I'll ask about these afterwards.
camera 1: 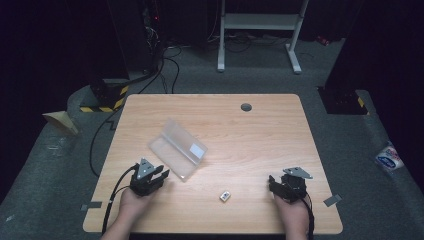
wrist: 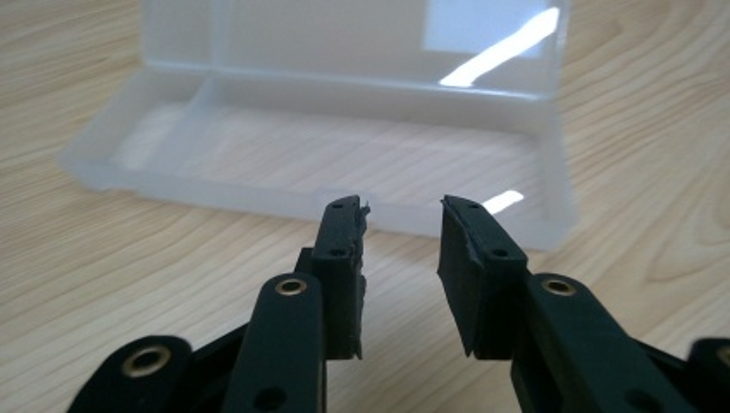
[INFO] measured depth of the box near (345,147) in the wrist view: 0.187 m
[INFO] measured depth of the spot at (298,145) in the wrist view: 0.188 m
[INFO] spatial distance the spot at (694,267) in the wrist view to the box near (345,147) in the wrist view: 0.154 m
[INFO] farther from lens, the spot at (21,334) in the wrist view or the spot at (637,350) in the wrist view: The spot at (21,334) in the wrist view
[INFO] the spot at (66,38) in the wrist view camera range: 0.255 m
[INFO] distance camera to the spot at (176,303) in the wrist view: 0.141 m
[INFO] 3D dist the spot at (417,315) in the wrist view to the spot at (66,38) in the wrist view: 0.298 m
